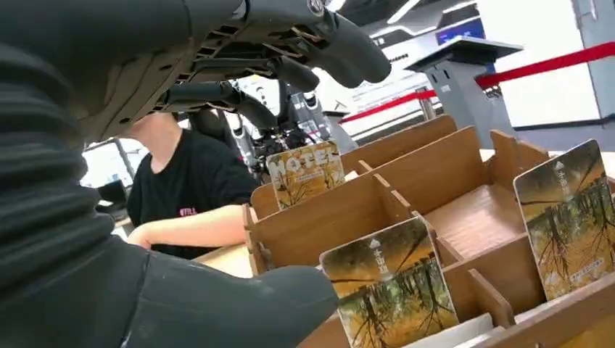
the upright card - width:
0.037 m
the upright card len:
0.054 m
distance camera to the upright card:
0.234 m
